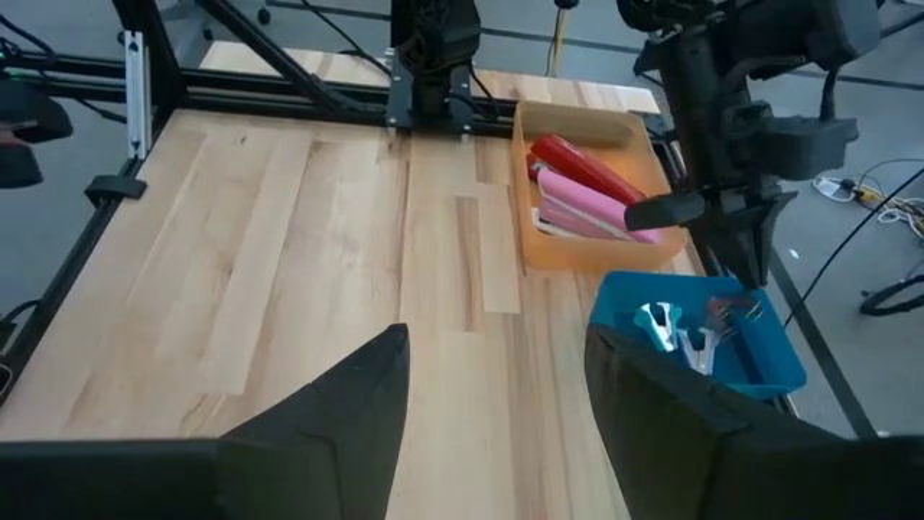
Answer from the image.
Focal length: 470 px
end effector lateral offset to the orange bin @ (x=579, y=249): 127 millimetres to the right.
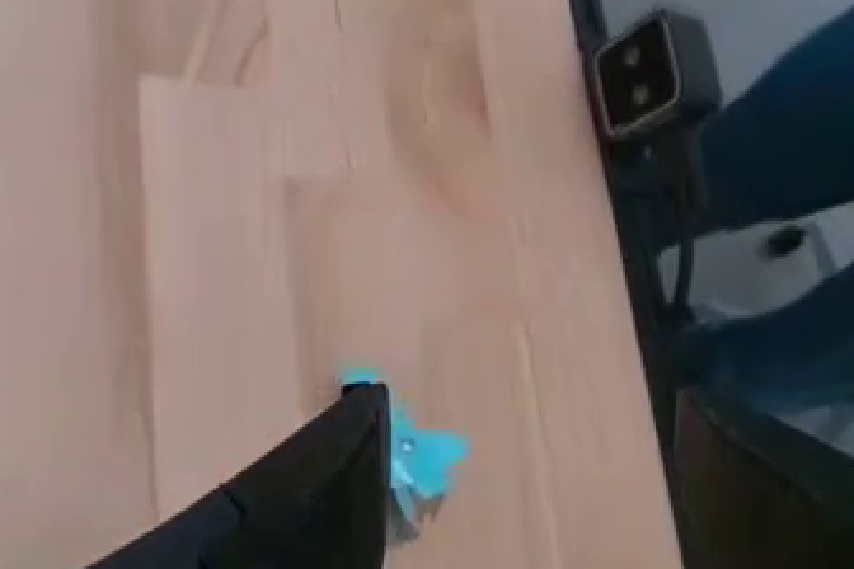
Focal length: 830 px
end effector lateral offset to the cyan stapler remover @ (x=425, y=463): 23 millimetres to the left.
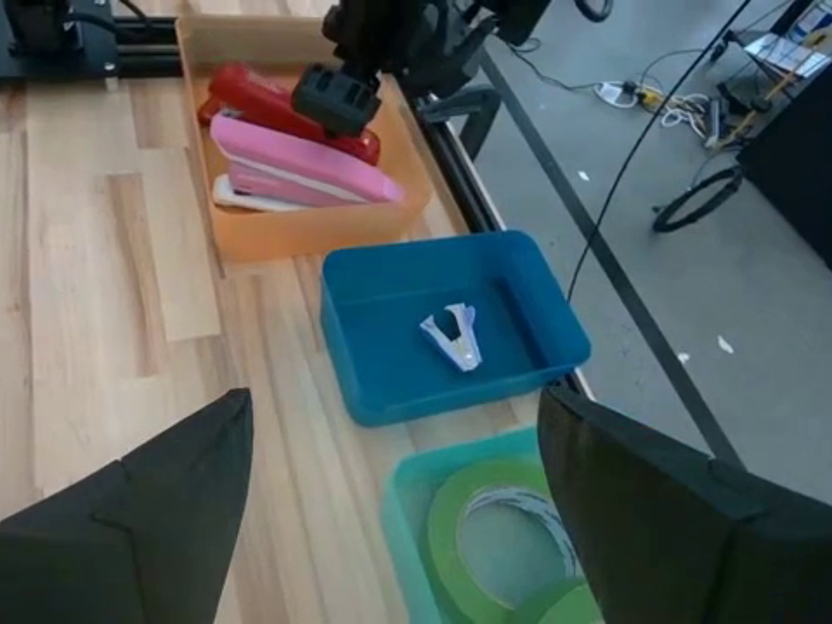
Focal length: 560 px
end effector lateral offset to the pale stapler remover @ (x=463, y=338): 83 millimetres to the right.
